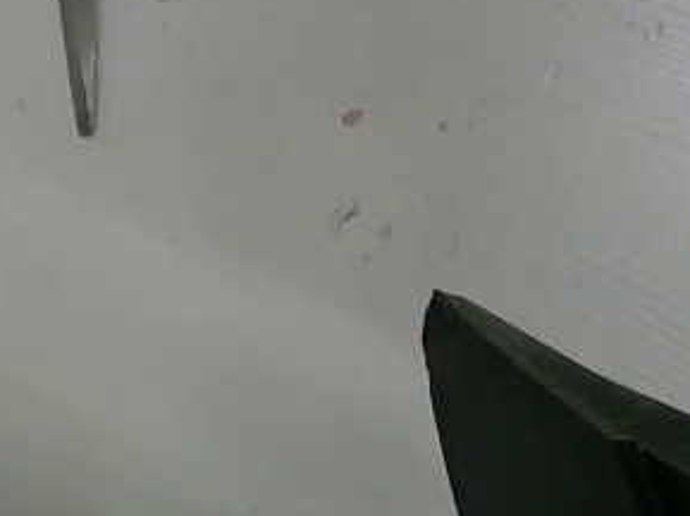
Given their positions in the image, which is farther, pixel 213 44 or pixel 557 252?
pixel 213 44

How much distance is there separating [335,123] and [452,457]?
0.139 metres

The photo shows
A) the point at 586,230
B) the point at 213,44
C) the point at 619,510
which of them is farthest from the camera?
the point at 213,44

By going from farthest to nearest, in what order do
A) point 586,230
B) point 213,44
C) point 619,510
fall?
point 213,44, point 586,230, point 619,510

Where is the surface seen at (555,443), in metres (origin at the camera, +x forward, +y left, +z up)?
(0.104, -0.021, -0.019)

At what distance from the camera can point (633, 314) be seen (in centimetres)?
24.6

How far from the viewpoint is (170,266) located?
0.273m

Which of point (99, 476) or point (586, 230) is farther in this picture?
point (99, 476)

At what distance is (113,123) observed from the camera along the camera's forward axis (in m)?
0.279

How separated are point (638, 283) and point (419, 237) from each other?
5.4 centimetres

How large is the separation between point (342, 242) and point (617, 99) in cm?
7.8

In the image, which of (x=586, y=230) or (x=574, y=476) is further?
(x=586, y=230)

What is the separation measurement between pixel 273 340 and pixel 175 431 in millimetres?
40

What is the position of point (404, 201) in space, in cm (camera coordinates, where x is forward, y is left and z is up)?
(25.9, -1.5, 1.5)

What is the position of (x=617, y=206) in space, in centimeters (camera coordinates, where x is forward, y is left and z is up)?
(24.7, -6.6, 1.3)

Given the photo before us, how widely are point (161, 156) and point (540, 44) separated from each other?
110 mm

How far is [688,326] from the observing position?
0.798 ft

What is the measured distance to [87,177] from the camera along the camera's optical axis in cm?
28.0

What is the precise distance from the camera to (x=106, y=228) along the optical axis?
27.8 centimetres

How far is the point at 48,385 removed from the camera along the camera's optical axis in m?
0.281

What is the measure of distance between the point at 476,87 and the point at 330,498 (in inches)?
4.58

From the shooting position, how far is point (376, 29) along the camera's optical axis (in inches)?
10.32

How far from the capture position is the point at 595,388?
11.0 cm
